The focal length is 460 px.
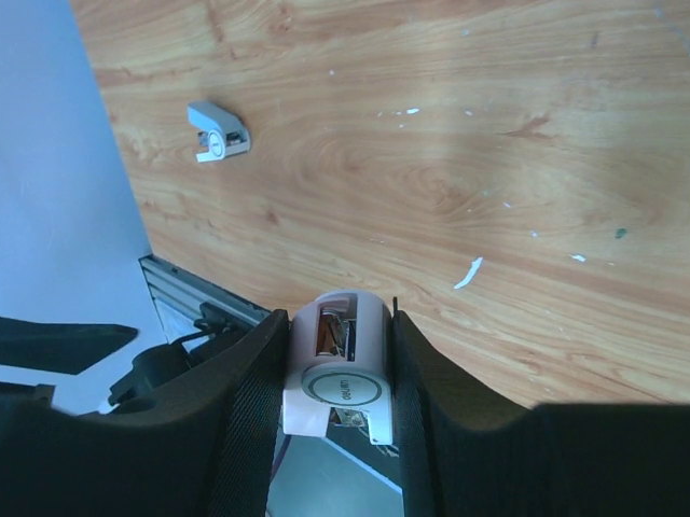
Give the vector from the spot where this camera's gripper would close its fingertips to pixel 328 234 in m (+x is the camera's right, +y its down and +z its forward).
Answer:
(-0.012, -0.039, 0.233)

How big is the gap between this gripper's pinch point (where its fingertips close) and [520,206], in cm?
14.6

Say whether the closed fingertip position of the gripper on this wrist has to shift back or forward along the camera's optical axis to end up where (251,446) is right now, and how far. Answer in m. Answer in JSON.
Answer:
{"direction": "back", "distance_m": 0.057}

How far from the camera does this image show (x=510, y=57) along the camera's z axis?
8.71 inches

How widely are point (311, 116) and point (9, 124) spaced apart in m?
0.49

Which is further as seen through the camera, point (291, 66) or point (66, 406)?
point (66, 406)

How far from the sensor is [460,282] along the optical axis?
0.30 metres

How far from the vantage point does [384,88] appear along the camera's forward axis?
283 millimetres

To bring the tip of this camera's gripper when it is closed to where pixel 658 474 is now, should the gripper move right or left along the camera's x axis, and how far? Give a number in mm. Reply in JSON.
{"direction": "right", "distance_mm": 22}

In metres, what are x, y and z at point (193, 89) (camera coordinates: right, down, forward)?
(-0.145, -0.162, 0.446)

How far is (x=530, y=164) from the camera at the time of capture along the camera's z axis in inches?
9.25

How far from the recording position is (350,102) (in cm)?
30.7

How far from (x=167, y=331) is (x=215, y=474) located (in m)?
0.80

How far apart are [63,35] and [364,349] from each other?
2.293ft

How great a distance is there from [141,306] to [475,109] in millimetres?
698

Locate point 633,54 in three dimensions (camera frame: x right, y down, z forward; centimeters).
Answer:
(11.9, -8.4, 18.5)

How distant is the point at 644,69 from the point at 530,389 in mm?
194

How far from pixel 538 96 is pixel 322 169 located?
175 millimetres

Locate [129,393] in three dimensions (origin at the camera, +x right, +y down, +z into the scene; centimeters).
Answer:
(-21.7, 13.6, 47.3)

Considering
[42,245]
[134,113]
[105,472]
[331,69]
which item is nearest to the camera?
[105,472]

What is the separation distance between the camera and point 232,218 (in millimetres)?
491

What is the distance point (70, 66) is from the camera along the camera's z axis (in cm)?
63.3

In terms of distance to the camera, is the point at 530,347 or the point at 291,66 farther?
the point at 291,66

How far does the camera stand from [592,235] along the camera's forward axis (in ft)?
0.74

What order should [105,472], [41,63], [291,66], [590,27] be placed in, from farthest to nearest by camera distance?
1. [41,63]
2. [291,66]
3. [590,27]
4. [105,472]

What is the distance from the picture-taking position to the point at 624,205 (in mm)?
210

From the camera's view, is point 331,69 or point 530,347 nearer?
point 530,347
